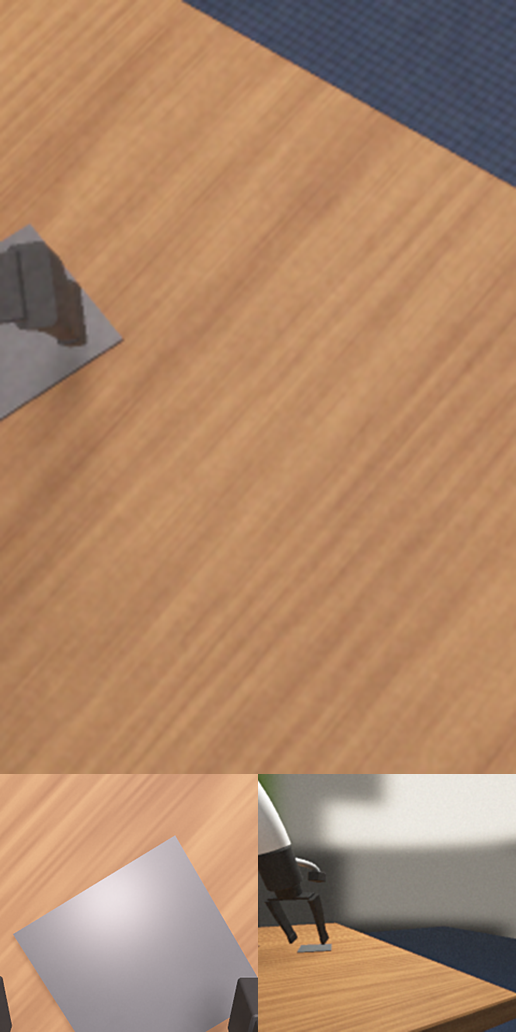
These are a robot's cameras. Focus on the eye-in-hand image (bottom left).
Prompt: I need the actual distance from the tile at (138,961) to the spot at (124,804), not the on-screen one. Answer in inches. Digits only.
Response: 2.4

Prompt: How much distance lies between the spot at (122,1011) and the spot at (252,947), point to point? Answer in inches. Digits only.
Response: 2.3

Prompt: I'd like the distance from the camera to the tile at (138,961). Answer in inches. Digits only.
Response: 6.2

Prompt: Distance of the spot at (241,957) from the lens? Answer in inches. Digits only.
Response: 6.3

